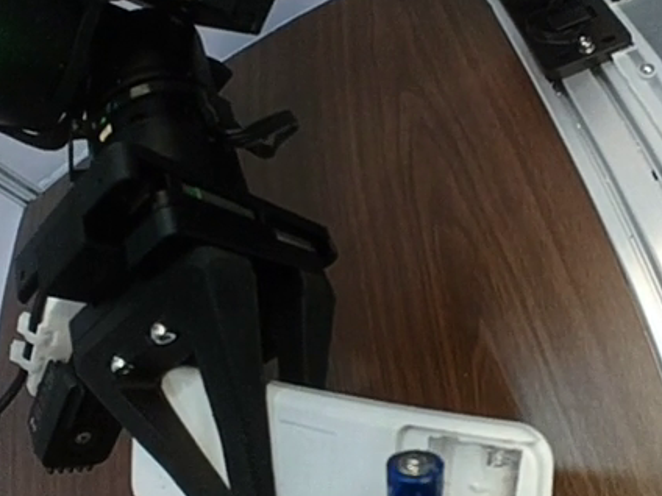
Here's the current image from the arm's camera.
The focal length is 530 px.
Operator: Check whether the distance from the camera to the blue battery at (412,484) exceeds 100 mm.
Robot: No
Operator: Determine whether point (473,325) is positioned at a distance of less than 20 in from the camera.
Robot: Yes
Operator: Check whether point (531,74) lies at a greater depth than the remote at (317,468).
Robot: Yes
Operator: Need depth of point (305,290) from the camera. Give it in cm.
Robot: ~16.3 cm
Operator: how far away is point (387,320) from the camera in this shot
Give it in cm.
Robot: ~31.5 cm
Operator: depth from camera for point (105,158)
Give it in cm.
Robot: ~12.6 cm
